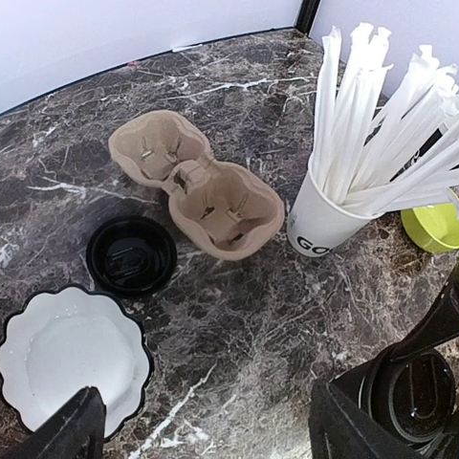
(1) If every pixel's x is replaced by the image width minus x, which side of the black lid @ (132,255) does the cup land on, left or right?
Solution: left
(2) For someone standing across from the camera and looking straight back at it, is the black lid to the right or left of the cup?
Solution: right
